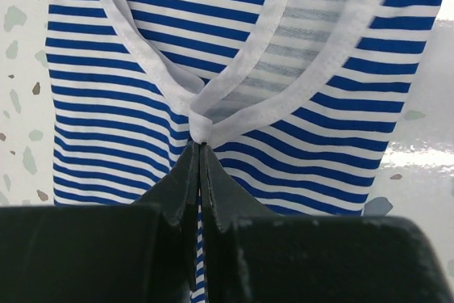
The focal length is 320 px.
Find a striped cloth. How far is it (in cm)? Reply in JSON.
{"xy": [261, 37], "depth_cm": 15.7}
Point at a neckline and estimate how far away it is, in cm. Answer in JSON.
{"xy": [184, 90], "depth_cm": 16.9}
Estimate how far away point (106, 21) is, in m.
0.180
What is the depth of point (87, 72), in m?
0.193
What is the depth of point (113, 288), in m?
0.029
